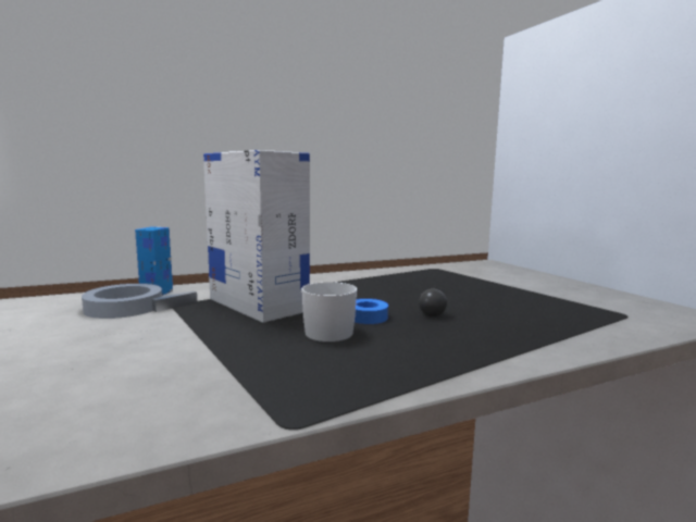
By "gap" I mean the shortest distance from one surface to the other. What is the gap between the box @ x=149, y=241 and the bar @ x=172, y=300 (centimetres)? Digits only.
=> 7
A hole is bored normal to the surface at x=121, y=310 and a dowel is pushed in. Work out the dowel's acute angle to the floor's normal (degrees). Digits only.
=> 90
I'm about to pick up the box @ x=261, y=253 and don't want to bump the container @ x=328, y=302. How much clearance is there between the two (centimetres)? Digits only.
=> 5
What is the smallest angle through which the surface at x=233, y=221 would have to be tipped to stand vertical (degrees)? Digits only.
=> 0
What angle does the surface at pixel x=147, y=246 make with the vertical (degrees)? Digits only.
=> 0
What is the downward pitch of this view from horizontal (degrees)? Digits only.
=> 11
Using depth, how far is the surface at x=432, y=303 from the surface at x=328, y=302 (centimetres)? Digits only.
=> 17
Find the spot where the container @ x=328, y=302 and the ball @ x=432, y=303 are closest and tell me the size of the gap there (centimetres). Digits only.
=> 11
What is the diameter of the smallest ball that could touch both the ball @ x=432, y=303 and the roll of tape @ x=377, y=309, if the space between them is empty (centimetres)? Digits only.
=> 5
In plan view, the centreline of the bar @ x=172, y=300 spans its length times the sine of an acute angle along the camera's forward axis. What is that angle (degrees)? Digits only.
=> 50
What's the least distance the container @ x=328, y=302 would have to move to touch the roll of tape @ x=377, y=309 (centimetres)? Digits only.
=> 2
